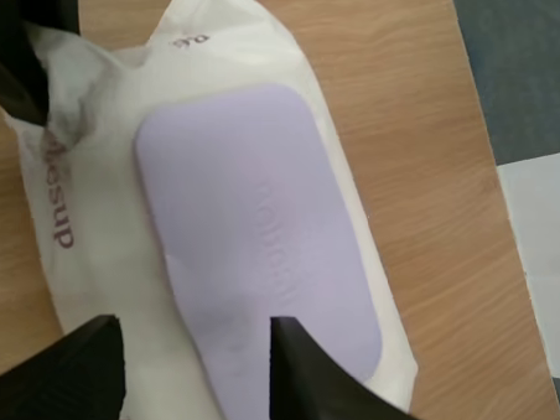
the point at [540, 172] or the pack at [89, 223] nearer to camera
the pack at [89, 223]
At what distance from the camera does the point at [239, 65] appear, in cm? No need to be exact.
around 16 cm
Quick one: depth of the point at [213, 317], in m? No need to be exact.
around 0.15 m
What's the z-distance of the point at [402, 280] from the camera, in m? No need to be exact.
around 0.28 m
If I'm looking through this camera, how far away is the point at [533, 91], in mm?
around 313 mm
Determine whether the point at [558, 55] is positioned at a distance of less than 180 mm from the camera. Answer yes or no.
no
